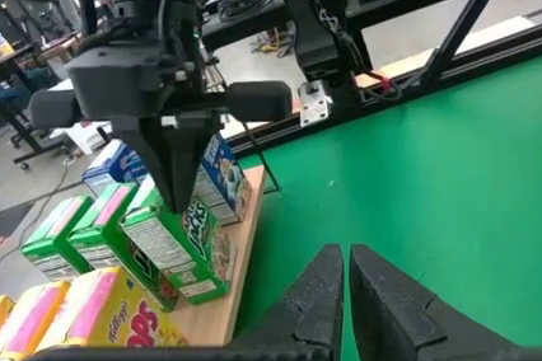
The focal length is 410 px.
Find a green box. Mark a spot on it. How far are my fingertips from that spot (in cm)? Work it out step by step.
Where the fingertips would meet: pixel (345, 261), depth ~ 11.0 cm
Green box: pixel (183, 242), depth ~ 37.1 cm
Ahead = object depth - fingertip depth = 37.1 - 11.0 = 26.1 cm
Right of the fingertips ~ -12.2 cm
Down from the fingertips ~ 2.8 cm
Distance = sqrt(ahead**2 + right**2 + down**2) = sqrt(26.1**2 + (-12.2)**2 + 2.8**2) = 28.9 cm
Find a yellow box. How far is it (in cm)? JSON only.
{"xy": [14, 343], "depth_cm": 26.7}
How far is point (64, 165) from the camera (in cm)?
366.3
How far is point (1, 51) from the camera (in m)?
3.413
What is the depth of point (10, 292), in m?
2.291
